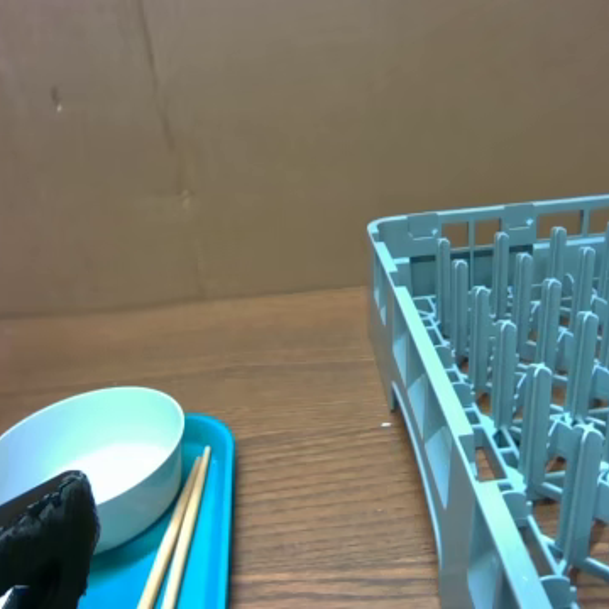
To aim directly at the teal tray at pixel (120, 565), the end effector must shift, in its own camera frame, down.
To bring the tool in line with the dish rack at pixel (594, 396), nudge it right.
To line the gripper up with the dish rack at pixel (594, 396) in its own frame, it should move 169 mm to the right and 153 mm down.
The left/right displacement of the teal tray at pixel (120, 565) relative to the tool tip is 133 mm to the left.
